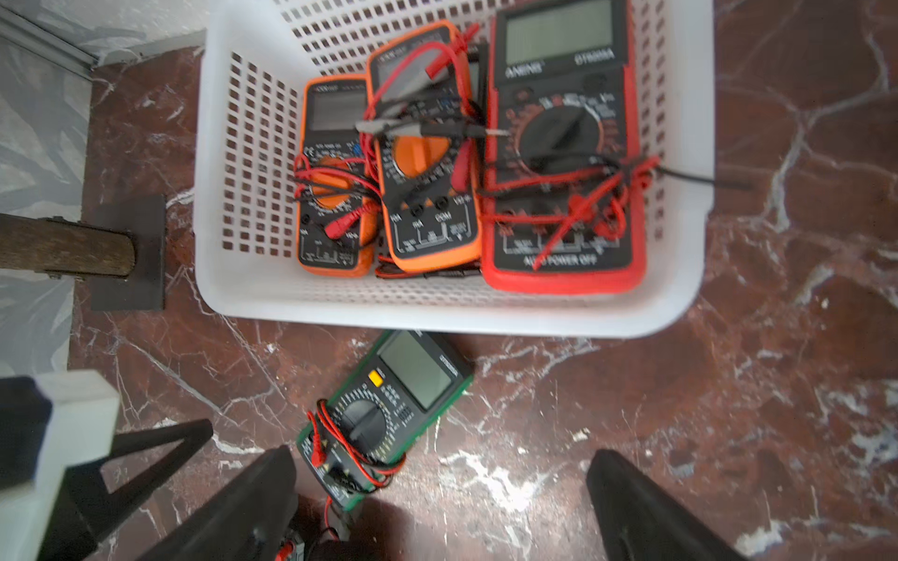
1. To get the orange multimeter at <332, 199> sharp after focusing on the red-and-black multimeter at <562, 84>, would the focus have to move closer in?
no
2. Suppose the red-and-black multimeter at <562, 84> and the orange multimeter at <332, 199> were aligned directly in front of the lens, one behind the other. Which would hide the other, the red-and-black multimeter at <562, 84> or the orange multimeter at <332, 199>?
the red-and-black multimeter
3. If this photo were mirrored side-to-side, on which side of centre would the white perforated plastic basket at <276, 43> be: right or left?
right
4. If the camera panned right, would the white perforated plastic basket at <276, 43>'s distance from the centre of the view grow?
yes
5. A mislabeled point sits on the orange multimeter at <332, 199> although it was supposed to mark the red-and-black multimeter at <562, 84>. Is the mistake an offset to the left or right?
left
